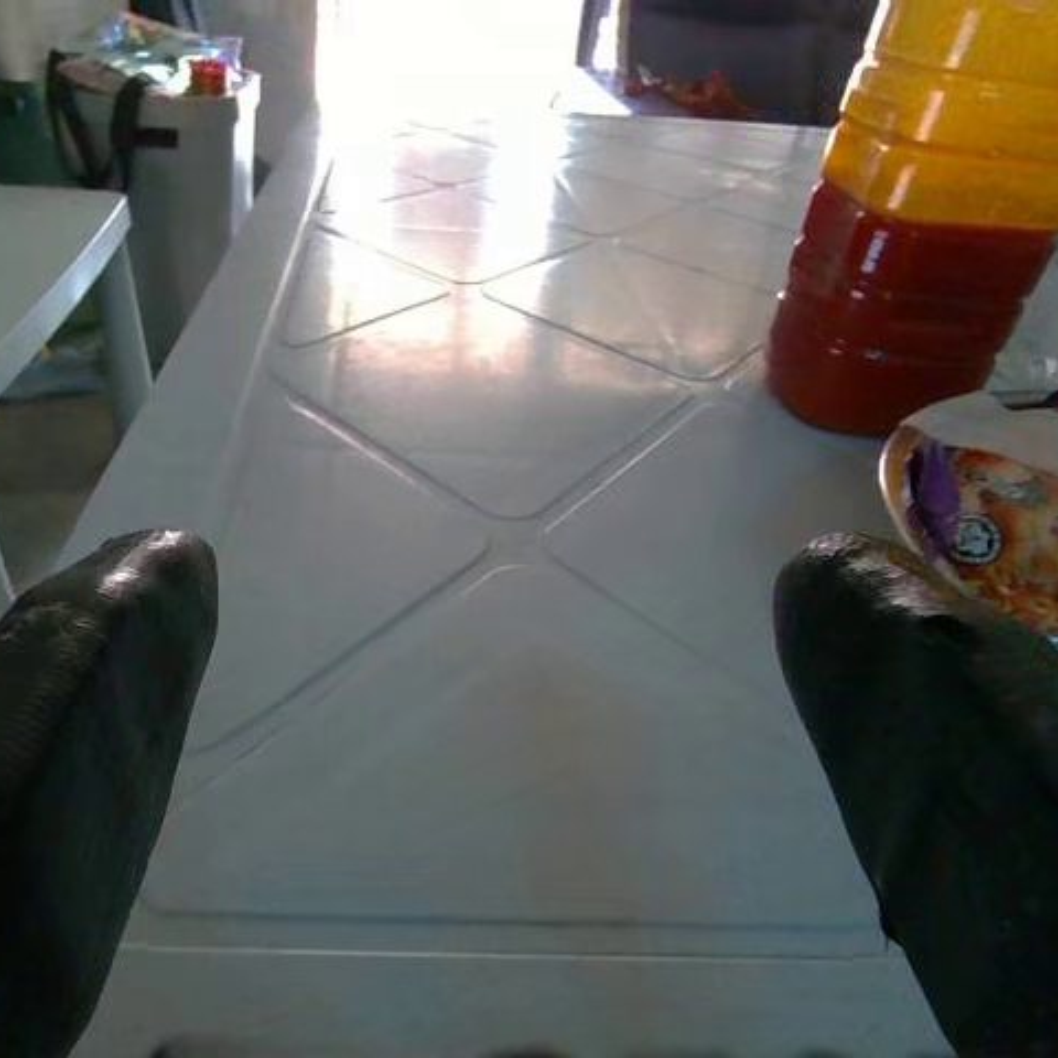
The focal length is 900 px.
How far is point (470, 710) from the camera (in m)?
0.165
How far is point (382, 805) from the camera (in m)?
0.146
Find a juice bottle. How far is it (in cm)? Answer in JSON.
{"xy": [981, 111], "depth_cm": 22.7}
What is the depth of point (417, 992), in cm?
12.1
